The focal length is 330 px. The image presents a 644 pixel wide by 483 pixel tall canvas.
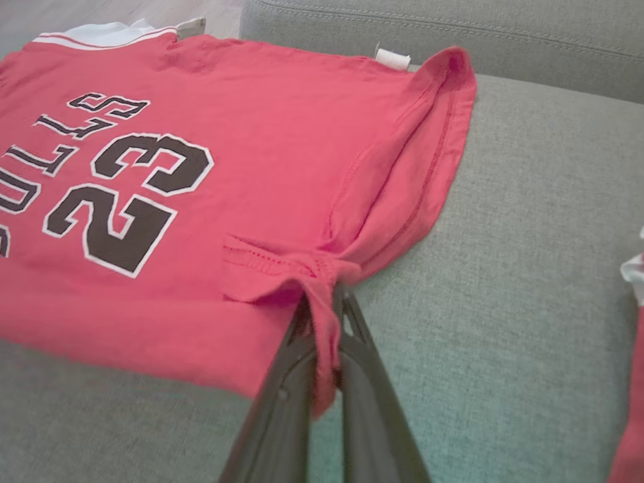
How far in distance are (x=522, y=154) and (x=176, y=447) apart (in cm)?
24.4

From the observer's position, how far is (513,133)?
218 millimetres

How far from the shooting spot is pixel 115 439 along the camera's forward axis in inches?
5.29

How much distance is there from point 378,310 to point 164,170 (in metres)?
0.152

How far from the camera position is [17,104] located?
0.262 metres

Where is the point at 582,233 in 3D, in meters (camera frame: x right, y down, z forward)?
(0.138, -0.005, 0.172)

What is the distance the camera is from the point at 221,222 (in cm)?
17.9

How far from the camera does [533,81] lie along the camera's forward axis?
35.9cm

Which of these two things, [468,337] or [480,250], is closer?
[468,337]

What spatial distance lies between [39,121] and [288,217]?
213 millimetres

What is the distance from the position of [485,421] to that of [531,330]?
0.155 ft

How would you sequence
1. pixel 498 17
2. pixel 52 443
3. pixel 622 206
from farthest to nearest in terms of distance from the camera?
pixel 498 17, pixel 622 206, pixel 52 443

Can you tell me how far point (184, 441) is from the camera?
0.432 ft

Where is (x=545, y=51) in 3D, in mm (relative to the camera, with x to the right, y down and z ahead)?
(230, -195, 345)

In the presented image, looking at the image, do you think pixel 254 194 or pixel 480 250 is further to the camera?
pixel 254 194

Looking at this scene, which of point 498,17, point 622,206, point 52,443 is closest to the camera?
point 52,443

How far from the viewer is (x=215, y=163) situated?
0.205 m

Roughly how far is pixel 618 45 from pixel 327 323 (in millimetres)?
442

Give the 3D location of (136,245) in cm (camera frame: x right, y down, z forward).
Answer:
(-9.9, 0.2, 17.5)

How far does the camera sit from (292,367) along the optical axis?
0.232 ft

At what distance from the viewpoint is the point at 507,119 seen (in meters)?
0.228

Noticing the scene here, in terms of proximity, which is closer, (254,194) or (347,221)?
(347,221)

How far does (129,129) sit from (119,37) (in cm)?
16.4
